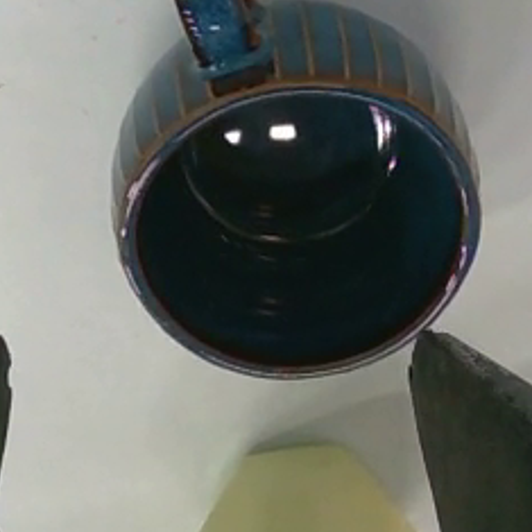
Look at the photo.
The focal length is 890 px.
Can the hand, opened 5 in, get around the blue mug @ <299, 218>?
Yes.
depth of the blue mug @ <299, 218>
Approx. 9.7 in.
